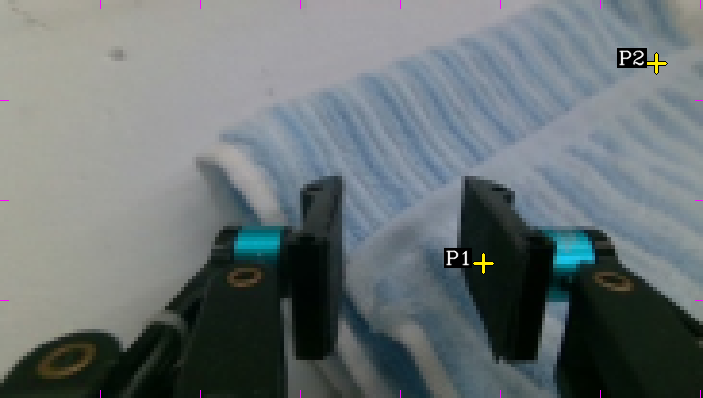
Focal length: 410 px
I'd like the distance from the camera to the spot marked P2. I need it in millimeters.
200 mm.
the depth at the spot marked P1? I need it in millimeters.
87 mm.
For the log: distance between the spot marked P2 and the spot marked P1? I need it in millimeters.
188 mm.
